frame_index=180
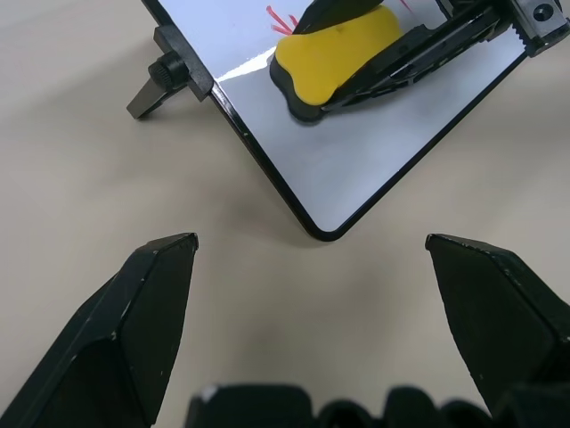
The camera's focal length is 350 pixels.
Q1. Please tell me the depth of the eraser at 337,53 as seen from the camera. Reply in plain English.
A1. 14.6 centimetres from the camera.

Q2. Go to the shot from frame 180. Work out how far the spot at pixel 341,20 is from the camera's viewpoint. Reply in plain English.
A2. I'd say 14.8 centimetres.

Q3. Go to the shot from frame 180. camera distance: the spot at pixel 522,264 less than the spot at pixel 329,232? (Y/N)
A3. Y

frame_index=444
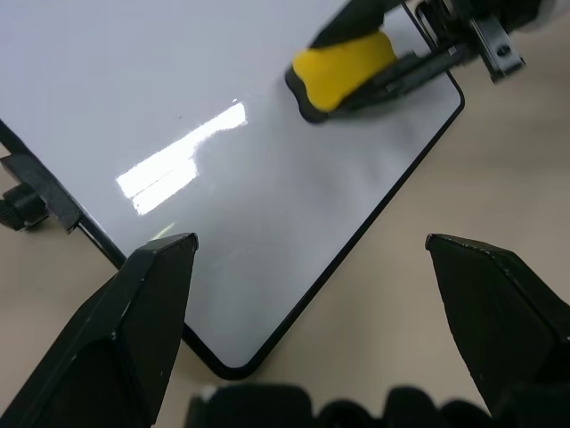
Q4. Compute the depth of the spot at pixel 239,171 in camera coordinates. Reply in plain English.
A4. Maybe 17.1 centimetres.

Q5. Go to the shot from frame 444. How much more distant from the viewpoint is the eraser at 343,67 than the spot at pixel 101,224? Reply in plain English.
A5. My estimate is 4.2 centimetres.

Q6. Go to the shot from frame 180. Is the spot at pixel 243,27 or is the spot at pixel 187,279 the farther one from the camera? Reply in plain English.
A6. The spot at pixel 243,27 is more distant.

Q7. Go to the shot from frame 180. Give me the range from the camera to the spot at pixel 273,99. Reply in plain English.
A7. Close to 15.2 centimetres.

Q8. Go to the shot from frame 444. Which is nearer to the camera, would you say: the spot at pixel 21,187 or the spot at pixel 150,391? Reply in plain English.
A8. The spot at pixel 150,391, by the look of it.

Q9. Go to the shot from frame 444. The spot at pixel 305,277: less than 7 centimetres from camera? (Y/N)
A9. N

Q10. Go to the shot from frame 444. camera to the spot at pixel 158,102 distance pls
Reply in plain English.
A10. Somewhere near 15.7 centimetres.

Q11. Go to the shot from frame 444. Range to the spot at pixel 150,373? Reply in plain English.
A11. 6.8 centimetres.

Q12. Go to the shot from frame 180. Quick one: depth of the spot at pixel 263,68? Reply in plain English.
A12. I'd say 15.3 centimetres.

